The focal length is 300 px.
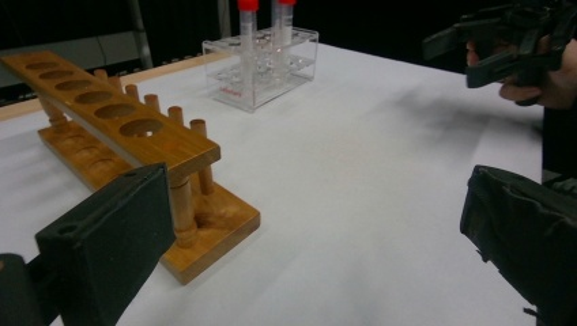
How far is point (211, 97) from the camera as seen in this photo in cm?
40.6

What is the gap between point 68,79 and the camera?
216 mm

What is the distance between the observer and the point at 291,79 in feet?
1.549

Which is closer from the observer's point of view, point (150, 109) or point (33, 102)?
point (150, 109)

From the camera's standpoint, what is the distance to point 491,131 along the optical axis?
1.180ft

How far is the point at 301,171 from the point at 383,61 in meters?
0.405

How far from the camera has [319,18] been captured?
50.35 inches

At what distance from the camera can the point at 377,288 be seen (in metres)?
0.183

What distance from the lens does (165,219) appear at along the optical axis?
0.080 metres

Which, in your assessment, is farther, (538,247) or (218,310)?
(218,310)

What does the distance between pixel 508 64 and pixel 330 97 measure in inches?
8.37

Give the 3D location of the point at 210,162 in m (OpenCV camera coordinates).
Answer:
(-0.040, -0.001, 0.151)

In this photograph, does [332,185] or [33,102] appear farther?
[33,102]

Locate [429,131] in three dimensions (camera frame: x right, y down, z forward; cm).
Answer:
(17.0, -3.9, 35.5)

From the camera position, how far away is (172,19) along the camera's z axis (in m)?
2.227

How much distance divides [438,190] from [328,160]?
0.103 m

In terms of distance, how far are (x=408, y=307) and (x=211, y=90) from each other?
35.5 cm
